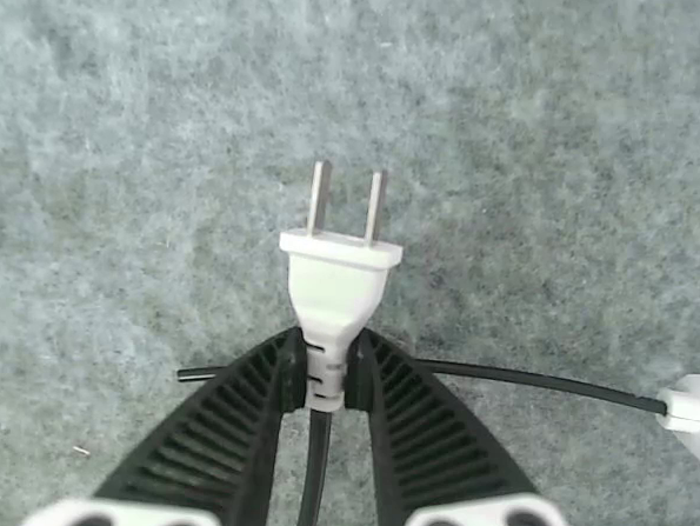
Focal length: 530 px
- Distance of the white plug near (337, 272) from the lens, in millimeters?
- 111 mm, roughly.
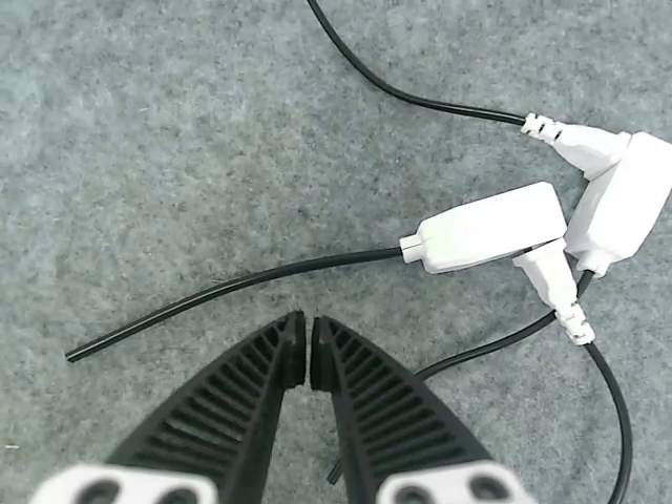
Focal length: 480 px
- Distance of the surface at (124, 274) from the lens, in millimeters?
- 176 mm, roughly.
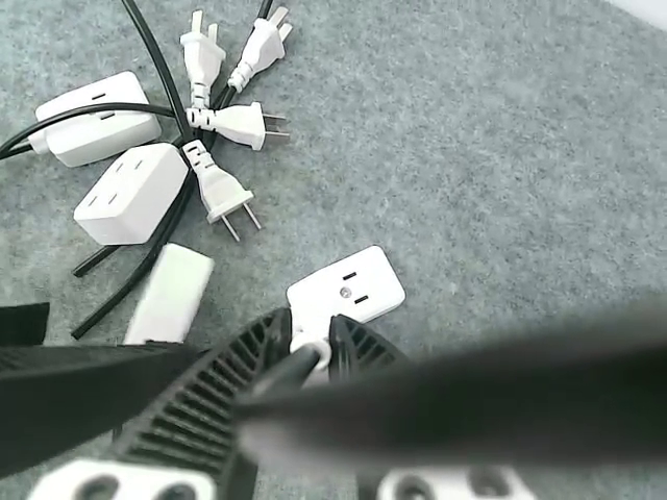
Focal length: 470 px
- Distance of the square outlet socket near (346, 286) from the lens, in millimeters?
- 219 mm, roughly.
